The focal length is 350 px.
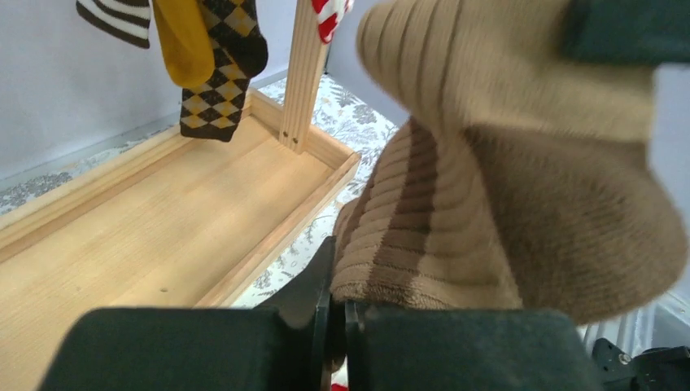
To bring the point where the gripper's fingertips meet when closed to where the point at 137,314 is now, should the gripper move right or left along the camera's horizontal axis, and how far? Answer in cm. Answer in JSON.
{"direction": "left", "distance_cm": 1.8}

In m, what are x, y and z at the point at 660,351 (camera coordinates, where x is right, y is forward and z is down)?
(0.339, 0.374, 0.164)

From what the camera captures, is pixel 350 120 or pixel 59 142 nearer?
pixel 59 142

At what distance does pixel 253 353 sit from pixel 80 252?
1.593 ft

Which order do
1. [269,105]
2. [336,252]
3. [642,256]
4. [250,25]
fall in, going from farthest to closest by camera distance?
[269,105]
[250,25]
[336,252]
[642,256]

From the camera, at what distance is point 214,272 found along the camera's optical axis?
0.434m

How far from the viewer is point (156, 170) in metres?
0.503

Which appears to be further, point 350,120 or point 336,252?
point 350,120

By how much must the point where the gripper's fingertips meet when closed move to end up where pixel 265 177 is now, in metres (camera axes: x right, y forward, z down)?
(-0.125, 0.401, -0.053)

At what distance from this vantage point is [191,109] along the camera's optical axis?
0.446m

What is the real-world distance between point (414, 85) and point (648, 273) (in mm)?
65

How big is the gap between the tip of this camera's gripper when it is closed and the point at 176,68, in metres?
0.294

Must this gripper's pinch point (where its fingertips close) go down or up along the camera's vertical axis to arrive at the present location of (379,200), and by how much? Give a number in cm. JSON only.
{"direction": "up", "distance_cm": 1.8}

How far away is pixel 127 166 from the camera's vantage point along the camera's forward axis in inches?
18.28

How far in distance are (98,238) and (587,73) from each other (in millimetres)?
502

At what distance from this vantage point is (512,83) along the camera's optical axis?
3.09 inches

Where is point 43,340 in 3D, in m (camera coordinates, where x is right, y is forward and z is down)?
(-0.303, 0.345, 0.140)

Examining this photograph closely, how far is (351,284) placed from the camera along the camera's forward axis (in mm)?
89

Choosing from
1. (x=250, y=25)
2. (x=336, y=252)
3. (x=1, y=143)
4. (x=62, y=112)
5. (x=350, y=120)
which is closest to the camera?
(x=336, y=252)

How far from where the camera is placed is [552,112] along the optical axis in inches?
3.03

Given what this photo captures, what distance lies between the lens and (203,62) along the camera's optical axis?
0.344m

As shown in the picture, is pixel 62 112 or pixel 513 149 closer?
pixel 513 149

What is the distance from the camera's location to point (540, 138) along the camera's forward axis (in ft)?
0.250

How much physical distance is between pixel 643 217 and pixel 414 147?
5.2 cm

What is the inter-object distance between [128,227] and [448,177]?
468 mm

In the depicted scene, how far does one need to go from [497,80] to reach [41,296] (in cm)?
47.9

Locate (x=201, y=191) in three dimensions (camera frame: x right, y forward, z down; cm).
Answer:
(-20.9, 50.2, -1.1)
